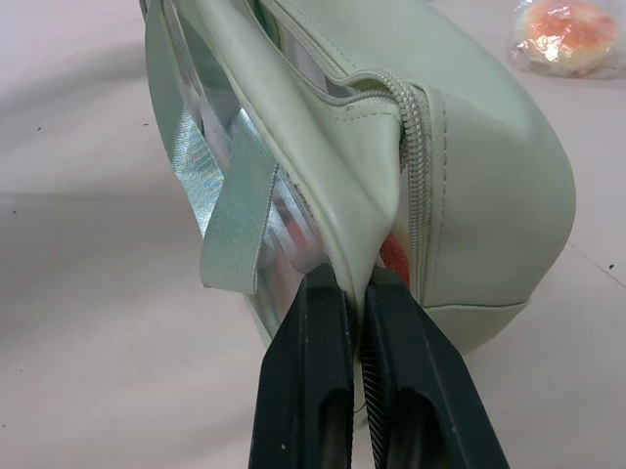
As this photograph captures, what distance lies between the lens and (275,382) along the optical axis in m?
0.063

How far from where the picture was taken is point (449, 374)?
6.4 centimetres

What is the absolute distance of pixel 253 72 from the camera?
9.2 cm

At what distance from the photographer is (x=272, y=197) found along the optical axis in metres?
0.100

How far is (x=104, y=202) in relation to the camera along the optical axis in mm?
274

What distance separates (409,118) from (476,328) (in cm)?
7.9

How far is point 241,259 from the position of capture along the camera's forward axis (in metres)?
0.135

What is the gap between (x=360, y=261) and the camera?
8.1 centimetres

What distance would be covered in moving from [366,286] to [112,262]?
0.694ft

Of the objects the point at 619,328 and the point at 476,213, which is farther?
the point at 619,328

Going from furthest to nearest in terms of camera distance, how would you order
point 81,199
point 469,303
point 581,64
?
point 581,64, point 81,199, point 469,303

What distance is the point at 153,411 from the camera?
0.191 meters

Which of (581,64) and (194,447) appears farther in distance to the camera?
(581,64)

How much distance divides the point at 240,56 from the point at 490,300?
0.101 metres

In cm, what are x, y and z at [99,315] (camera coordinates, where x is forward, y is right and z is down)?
(22.2, -12.1, 4.6)

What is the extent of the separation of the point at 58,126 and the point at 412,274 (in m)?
0.353

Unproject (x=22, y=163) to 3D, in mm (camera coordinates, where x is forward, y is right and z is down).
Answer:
(303, -227, -57)

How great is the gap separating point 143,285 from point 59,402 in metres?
0.072

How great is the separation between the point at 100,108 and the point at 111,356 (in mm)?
242

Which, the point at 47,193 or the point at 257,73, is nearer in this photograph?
the point at 257,73

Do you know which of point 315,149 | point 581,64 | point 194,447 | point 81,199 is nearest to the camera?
point 315,149

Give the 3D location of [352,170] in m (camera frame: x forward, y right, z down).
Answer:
(0.090, 0.011, -0.015)

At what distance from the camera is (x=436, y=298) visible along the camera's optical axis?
11.1 centimetres
